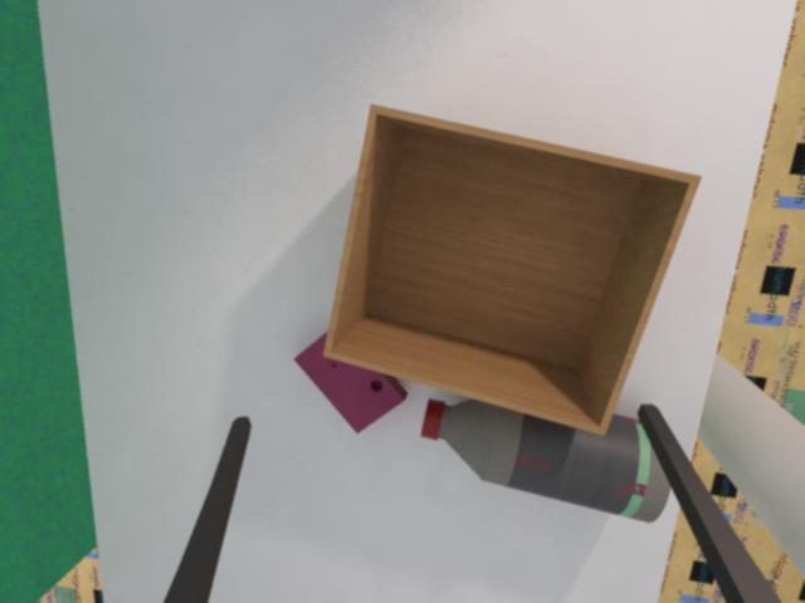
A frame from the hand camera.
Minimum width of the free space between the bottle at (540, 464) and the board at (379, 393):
0.020 m
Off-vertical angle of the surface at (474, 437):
54°
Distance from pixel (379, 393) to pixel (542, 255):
0.168 m
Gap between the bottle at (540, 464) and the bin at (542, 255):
0.015 m
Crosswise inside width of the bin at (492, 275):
0.144 m
